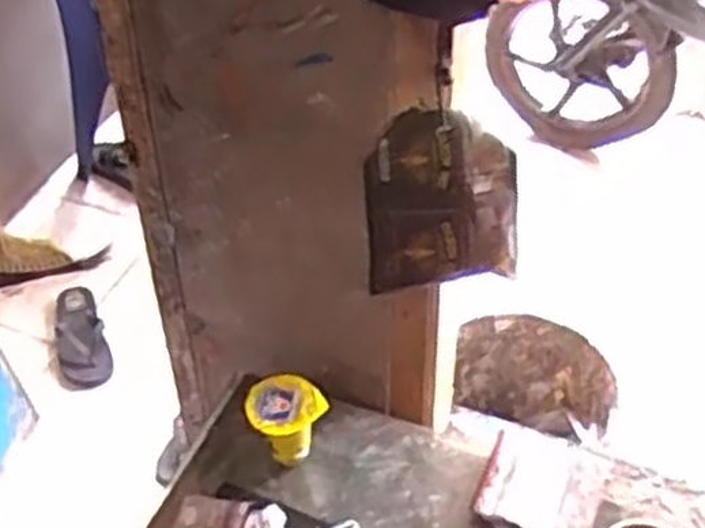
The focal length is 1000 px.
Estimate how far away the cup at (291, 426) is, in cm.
106.4
